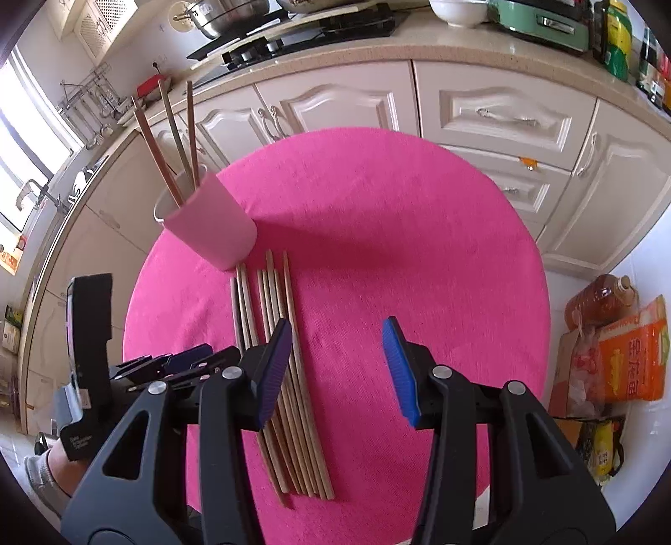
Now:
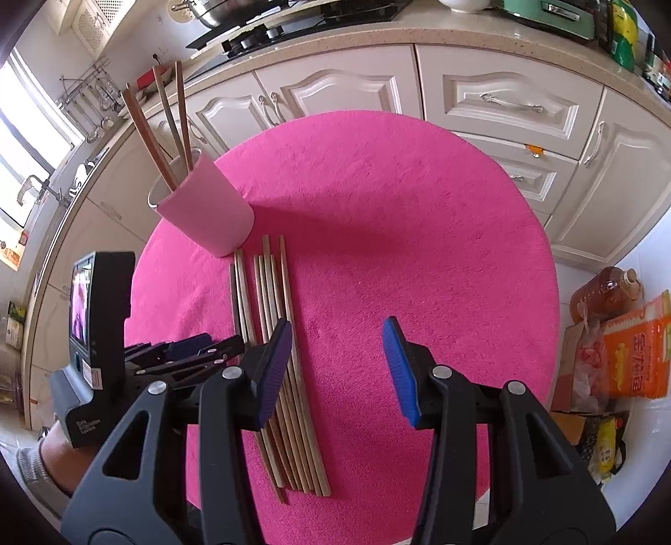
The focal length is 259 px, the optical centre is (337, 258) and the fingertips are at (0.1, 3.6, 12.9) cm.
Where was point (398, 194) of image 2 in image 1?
[397, 210]
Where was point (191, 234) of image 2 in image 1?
[195, 248]
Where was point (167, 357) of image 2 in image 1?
[166, 371]
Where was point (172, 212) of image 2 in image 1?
[179, 226]
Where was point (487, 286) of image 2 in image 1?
[482, 298]
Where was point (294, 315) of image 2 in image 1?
[297, 326]
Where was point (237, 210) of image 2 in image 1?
[240, 225]
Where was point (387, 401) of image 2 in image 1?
[388, 407]
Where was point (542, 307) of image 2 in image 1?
[534, 319]
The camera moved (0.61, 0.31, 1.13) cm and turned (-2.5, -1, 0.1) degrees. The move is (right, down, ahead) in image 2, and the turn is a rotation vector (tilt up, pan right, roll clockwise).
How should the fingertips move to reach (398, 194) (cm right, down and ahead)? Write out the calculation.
Match in image 1: (397, 210)
Lens distortion: small
With the camera's turn undone = (397, 210) rotated by (2.5, 1, -0.1) degrees = (402, 198)
Disparity in x = 402 - 398 = 4 px, too small to triangulate
Depth by eye: about 25.4 cm
Right of the camera: about 6.2 cm
Down from the camera: about -6.5 cm
From the fingertips = (right, down, depth) - fingertips = (6.2, -6.5, 25.4) - (0.1, 3.6, 12.9) = (6.1, -10.1, 12.5) cm
Would the fingertips close on that exact spot? no
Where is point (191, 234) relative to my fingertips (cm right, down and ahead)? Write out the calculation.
Match in image 1: (195, 248)
Lens distortion: too large to triangulate
Depth by eye: about 24.9 cm
Right of the camera: about -15.9 cm
Down from the camera: about -2.6 cm
From the fingertips = (right, down, depth) - fingertips = (-15.9, -2.6, 24.9) - (0.1, 3.6, 12.9) = (-16.0, -6.2, 12.0) cm
Would the fingertips close on that exact spot? no
